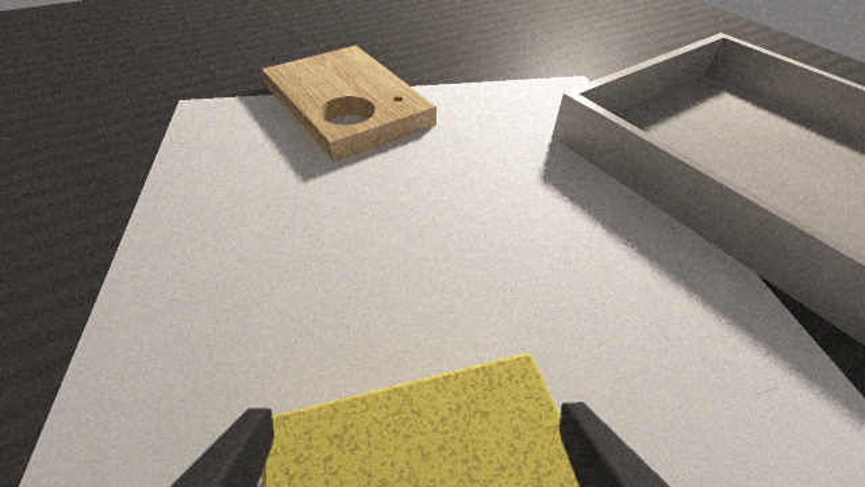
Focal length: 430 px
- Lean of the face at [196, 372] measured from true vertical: 90°
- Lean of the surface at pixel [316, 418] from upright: 90°
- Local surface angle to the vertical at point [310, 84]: 90°
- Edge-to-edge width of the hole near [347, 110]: 4.3 centimeters
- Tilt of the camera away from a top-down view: 43°
